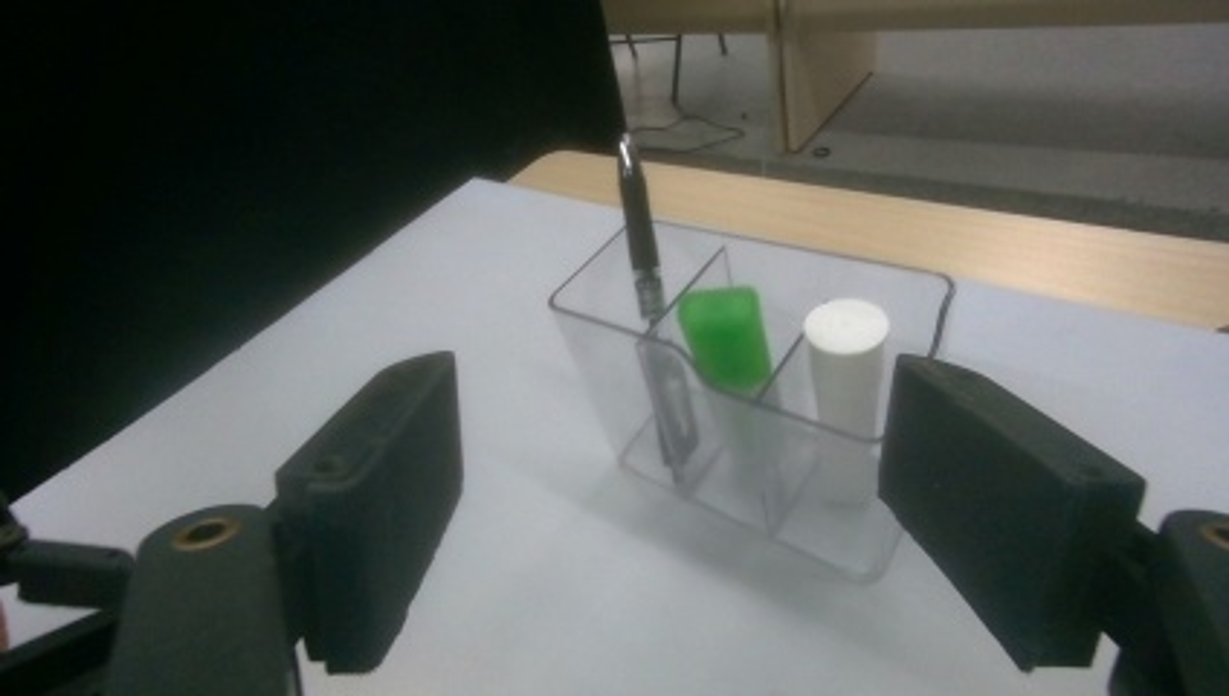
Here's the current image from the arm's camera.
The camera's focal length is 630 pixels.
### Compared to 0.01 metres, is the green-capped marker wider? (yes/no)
Yes

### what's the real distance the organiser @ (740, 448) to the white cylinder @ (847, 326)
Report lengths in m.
About 0.055 metres.

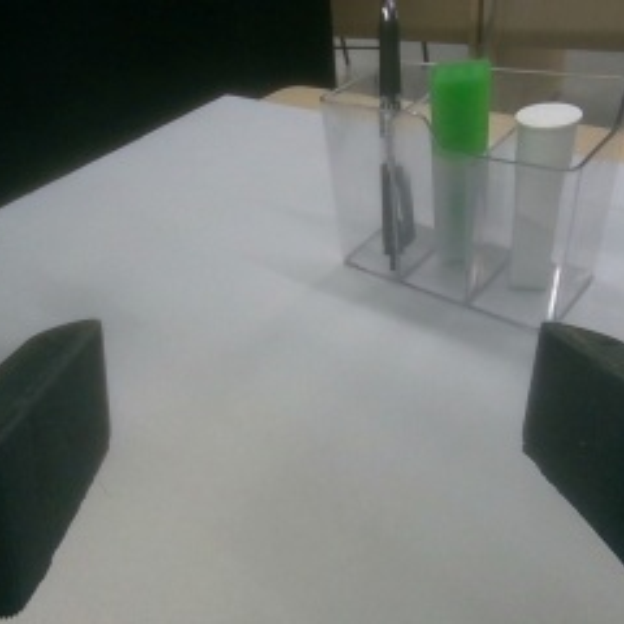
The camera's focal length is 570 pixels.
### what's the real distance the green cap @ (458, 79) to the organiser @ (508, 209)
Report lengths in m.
About 0.059 metres.

